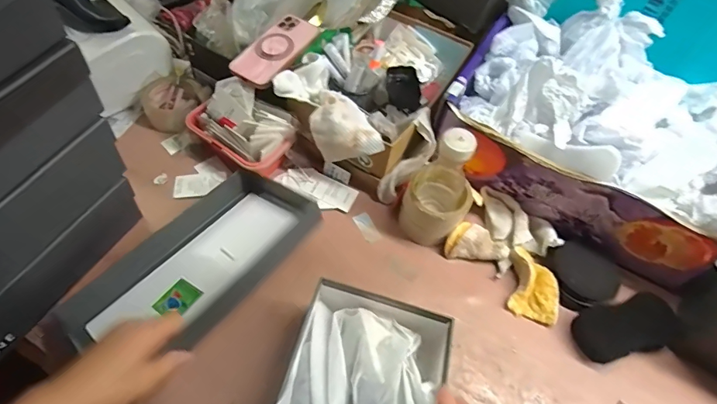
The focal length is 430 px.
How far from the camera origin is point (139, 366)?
407 mm

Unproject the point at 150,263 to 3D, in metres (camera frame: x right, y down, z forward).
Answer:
(-0.279, 0.081, 0.569)

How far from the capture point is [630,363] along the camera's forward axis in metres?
0.581

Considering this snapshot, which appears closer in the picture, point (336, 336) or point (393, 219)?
point (336, 336)

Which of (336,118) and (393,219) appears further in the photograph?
(393,219)

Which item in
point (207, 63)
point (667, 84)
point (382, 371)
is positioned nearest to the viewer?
point (382, 371)

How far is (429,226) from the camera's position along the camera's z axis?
1.934ft

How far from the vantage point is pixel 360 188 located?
0.679 m

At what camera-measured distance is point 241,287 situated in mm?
491

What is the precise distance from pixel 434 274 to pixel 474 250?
0.065 m

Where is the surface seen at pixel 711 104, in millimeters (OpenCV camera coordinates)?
(490, -138, 634)

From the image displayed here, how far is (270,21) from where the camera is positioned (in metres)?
0.656

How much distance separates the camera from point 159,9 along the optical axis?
0.836m

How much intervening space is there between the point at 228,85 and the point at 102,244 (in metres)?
0.295

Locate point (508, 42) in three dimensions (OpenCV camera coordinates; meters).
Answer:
(0.220, -0.237, 0.643)

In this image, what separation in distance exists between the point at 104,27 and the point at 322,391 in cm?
61.4

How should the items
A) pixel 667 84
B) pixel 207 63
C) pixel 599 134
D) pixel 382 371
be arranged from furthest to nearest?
pixel 207 63, pixel 667 84, pixel 599 134, pixel 382 371

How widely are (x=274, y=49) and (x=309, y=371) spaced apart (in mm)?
460

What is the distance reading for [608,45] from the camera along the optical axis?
1.956 feet

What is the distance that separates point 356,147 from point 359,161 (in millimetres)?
43

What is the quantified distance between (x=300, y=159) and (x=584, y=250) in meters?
0.433

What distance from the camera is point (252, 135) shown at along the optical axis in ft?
2.001
